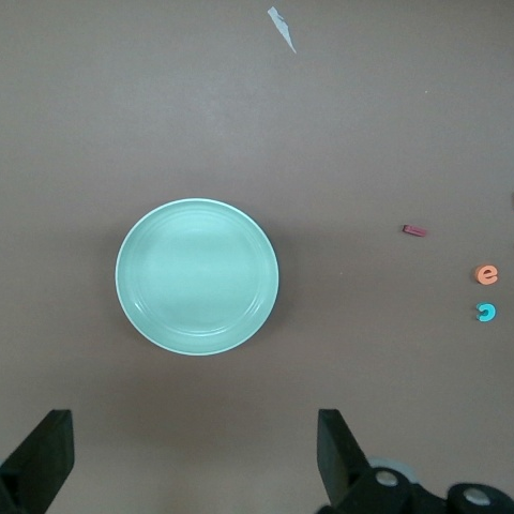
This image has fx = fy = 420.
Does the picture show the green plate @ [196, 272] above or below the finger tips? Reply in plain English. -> The green plate @ [196, 272] appears above the finger tips in the picture.
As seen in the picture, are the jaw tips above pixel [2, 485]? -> Yes.
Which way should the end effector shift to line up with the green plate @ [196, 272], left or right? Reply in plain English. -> Aligning the TCP with the green plate @ [196, 272] requires a shift to the left.
